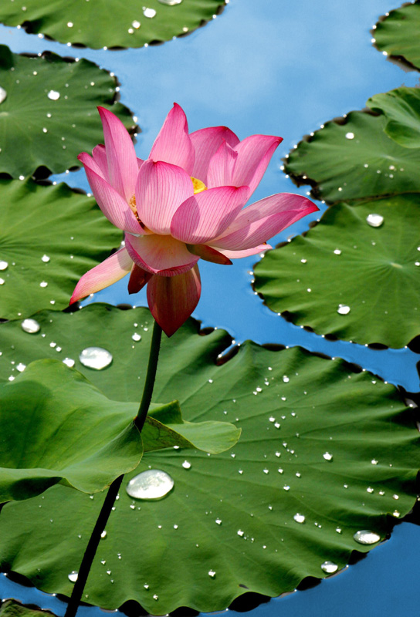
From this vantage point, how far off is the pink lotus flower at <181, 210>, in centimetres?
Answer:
64.6 cm
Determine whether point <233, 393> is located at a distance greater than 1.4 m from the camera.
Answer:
No
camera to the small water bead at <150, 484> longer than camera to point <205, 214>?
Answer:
Yes
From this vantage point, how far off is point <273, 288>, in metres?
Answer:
1.085 m
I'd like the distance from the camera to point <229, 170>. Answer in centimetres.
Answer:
68.9 cm
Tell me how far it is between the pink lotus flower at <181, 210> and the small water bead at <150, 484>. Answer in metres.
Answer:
0.296 m
